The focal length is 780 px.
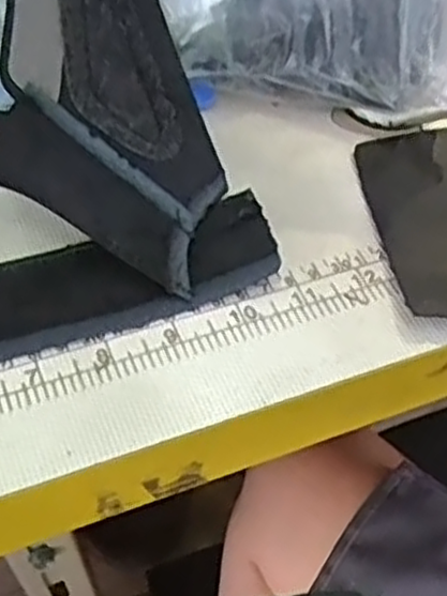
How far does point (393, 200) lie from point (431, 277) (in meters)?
0.043

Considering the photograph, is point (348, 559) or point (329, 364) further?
point (348, 559)

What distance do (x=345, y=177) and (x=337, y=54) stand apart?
0.157 feet

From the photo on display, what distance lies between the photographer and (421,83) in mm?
329

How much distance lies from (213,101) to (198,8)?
0.049m

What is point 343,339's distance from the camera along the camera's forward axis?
0.291 m

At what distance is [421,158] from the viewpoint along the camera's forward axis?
349 mm

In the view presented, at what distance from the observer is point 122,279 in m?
0.301

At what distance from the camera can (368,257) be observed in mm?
315

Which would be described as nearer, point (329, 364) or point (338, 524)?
point (329, 364)

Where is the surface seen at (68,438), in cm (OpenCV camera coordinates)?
(-5.2, 4.7, 26.1)

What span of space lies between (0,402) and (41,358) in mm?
22

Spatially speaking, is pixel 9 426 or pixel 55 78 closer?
pixel 9 426

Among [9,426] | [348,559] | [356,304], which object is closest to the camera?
[9,426]

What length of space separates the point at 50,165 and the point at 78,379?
0.084 m

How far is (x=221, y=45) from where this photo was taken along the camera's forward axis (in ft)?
1.105

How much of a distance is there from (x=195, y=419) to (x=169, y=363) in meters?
0.026

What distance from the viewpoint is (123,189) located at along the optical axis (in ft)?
1.023

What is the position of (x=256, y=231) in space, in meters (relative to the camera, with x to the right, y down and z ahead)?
(0.013, -0.025, 0.315)

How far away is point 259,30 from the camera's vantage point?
33.2cm

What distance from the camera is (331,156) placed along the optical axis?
0.354 m

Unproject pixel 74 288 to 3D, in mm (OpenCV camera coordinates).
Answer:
(-56, -3, 300)

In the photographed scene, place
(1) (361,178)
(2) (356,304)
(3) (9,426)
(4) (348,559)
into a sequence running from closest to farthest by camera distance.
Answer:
(3) (9,426) → (2) (356,304) → (1) (361,178) → (4) (348,559)
